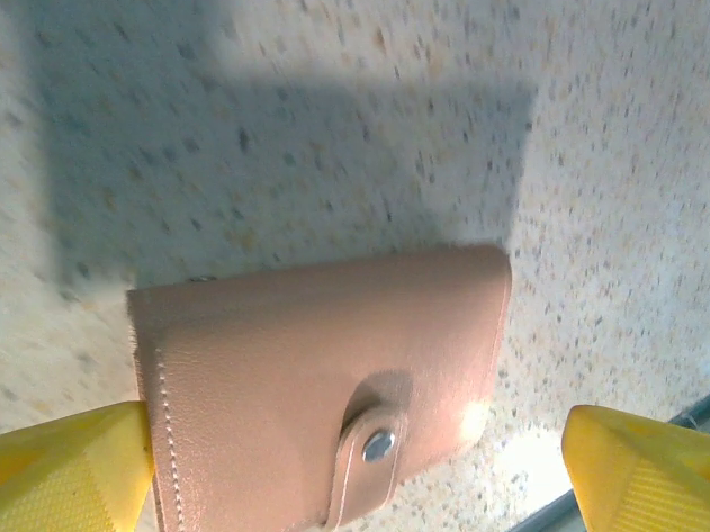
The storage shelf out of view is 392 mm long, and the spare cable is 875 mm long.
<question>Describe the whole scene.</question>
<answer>A pinkish-brown wallet-like item with stitching and a metal snap rests on a pale surface with dark and tan specks. Yellow gripper fingers come in at the lower left and lower right, and a shadow falls across the surface above the item. A bright patch of light and a dark strip are visible towards the lower right.</answer>
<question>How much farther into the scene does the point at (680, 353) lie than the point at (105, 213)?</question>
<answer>180 mm.</answer>
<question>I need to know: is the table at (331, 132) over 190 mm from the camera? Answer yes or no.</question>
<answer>No.</answer>
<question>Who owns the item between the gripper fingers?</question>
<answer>Can't tell from the photo.</answer>
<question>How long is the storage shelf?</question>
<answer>The storage shelf is 392 mm long.</answer>
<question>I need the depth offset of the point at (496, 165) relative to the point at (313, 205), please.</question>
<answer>33 mm.</answer>
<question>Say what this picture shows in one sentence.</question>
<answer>A pinkish-brown, leather-look card holder or small wallet with a snap strap lies on a speckled surface between two yellow gripper fingers.</answer>
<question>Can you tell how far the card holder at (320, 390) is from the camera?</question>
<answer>105 mm.</answer>
